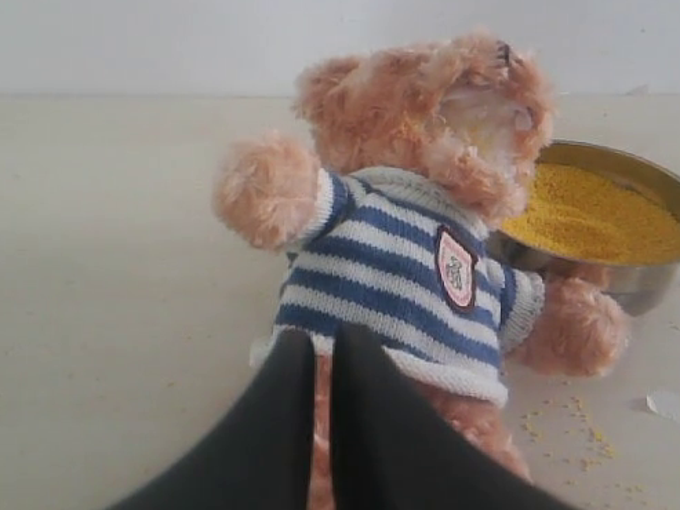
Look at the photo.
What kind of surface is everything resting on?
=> Everything rests on a plain, pale, flat surface with a whitish wall behind it.
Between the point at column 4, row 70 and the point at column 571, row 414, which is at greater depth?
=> Looks like the point at column 4, row 70.
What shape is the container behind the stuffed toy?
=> It is a round, shallow metal bowl or pan.
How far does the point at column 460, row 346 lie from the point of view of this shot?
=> I'd estimate 261 mm.
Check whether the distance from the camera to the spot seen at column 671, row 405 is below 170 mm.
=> No
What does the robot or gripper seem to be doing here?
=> The dark gripper seems to be reaching toward the teddy bear, perhaps to pick it up or move it.
